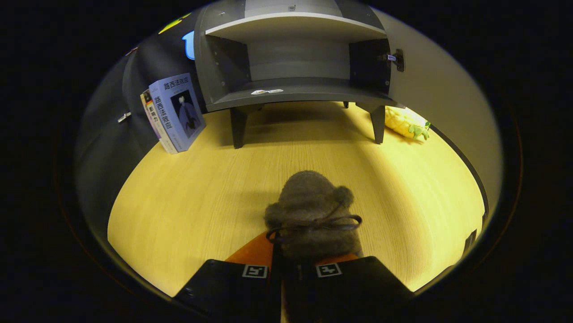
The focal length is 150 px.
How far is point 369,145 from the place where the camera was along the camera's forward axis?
11.18 inches

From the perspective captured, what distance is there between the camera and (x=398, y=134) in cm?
31.6

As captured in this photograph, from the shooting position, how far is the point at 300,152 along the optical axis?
0.28 meters

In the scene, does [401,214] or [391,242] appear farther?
[401,214]

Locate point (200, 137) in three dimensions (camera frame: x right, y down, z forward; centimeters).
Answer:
(-26.2, -10.1, 36.3)

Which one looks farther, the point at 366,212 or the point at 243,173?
the point at 243,173

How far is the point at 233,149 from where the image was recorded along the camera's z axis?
305mm

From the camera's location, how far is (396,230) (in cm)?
14.2

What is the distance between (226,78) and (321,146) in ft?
0.85

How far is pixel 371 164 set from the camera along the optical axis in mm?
240

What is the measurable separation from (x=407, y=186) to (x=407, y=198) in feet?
0.10

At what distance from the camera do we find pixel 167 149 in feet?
0.97

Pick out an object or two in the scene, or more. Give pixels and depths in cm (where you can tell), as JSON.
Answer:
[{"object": "yellow wooden table", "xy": [188, 211], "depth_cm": 19.0}, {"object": "fuzzy grey-brown shoe", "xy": [309, 211]}, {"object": "grey shoe cabinet", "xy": [291, 89], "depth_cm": 21.4}]

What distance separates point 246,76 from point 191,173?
1.145ft

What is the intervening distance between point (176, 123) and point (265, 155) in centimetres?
24.2

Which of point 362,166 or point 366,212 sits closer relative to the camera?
point 366,212

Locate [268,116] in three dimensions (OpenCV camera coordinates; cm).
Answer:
(-6.6, -17.7, 42.3)

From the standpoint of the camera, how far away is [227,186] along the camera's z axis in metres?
0.23
